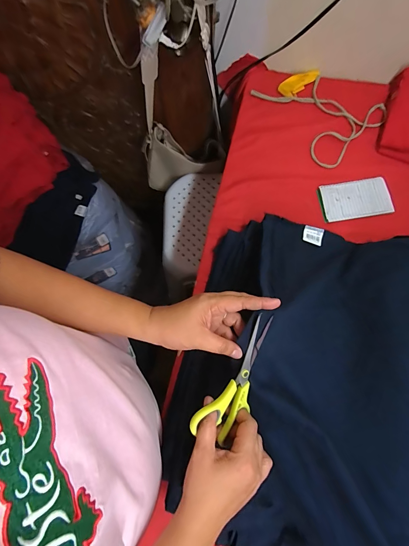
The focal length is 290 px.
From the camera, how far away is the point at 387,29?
605 mm

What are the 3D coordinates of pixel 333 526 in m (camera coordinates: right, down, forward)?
(0.165, 0.323, 0.370)

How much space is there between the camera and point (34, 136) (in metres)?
0.76

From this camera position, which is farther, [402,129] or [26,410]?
[402,129]

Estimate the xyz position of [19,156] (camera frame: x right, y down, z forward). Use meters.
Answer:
(-0.478, -0.300, 0.747)

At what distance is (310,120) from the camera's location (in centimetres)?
67.6

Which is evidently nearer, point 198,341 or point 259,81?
point 198,341

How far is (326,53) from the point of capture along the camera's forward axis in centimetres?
66.8

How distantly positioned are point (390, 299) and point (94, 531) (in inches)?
17.61

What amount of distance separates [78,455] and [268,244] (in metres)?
0.40

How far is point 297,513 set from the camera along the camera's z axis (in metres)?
0.41

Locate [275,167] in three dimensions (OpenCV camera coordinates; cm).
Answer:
(15.6, -23.3, 64.1)

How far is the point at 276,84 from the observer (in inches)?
27.93

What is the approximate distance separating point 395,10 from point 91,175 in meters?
0.88

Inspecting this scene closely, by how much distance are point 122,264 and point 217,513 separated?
2.948 feet

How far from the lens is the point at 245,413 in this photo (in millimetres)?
387

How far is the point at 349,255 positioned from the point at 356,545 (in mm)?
404

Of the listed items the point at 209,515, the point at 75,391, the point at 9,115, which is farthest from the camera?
the point at 9,115

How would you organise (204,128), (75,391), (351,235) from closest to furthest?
(75,391) < (351,235) < (204,128)

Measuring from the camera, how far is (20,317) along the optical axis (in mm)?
260

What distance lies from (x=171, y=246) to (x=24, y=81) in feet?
1.90

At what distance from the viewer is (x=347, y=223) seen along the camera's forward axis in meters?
0.60

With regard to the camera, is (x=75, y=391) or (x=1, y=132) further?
(x=1, y=132)
